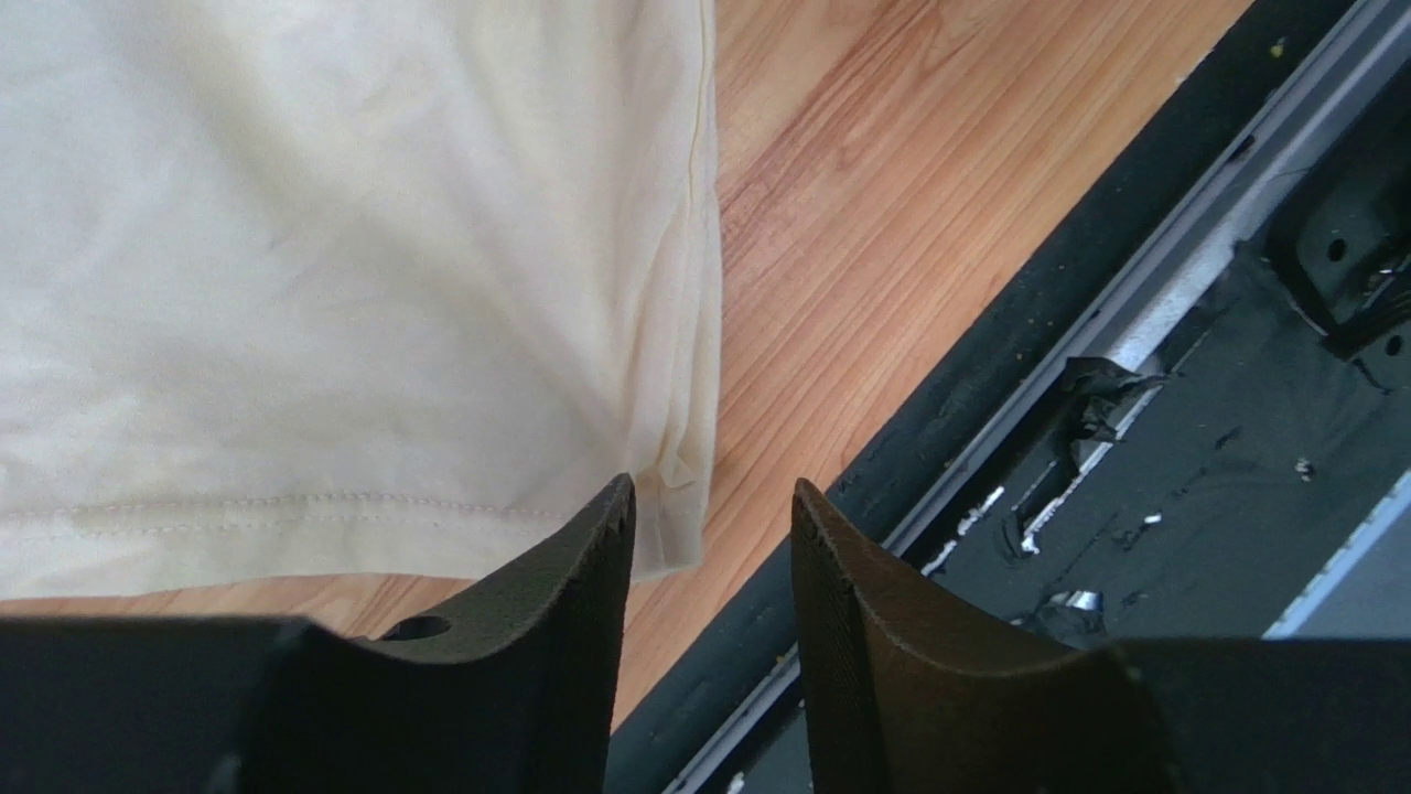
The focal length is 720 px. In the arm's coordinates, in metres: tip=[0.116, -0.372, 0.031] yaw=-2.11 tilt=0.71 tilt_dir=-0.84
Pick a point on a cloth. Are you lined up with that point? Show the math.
Cloth: pixel (359, 216)
Spot straight below the gripper: (691, 468)
Gap right in the picture ≈ -0.067 m
Gap up in the picture ≈ 0.055 m
Picture right, in the arm's axes = (cos(yaw), sin(yaw)) = (cos(-2.11), sin(-2.11)) = (-0.513, -0.858)
Picture up, in the arm's axes = (-sin(yaw), cos(yaw)) = (0.858, -0.513)
Move = gap right × picture right + gap up × picture up = -0.067 × (-0.513, -0.858) + 0.055 × (0.858, -0.513) = (0.082, 0.029) m
Target = tip + move = (0.116, -0.372) + (0.082, 0.029) = (0.198, -0.343) m
Length of the move = √(0.082² + 0.029²) = 0.087 m
Lined up (within 0.02 m)? 0.087 ≥ 0.02, so no
